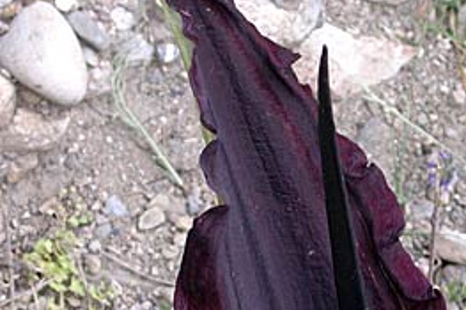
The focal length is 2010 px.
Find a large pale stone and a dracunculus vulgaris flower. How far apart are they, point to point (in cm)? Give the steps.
Large pale stone: at (351, 59), depth ~ 130.1 cm
Dracunculus vulgaris flower: at (300, 296), depth ~ 85.3 cm
Gap in the image plane ~ 15.1 cm
Depth gap = 130.1 - 85.3 = 44.8 cm
Total distance = sqrt(gap in the image plane**2 + depth gap**2) = sqrt(15.1**2 + 44.8**2) = 47.3 cm
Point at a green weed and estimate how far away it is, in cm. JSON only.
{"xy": [64, 279], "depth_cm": 113.0}
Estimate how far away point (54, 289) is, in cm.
113.0
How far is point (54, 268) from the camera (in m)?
1.130
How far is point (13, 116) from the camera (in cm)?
116.2
